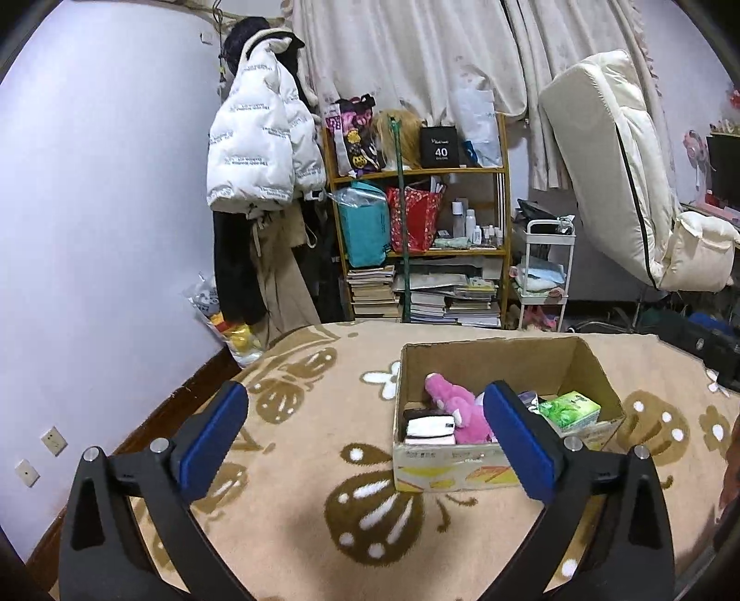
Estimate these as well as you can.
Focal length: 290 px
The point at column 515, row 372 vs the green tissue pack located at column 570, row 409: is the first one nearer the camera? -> No
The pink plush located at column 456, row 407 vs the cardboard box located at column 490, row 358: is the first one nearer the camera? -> Yes
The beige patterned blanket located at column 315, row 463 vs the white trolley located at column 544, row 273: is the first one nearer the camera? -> Yes
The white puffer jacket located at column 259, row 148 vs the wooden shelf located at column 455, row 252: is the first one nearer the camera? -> Yes
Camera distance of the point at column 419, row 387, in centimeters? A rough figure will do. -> 37 centimeters
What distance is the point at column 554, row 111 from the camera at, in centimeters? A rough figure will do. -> 73 centimeters
